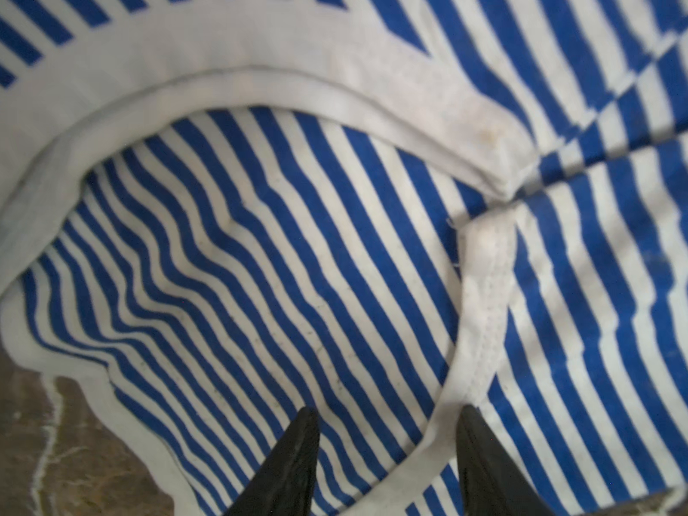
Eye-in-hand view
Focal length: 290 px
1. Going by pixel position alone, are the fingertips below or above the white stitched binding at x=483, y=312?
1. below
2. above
1
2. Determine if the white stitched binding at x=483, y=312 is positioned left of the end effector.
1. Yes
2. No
2
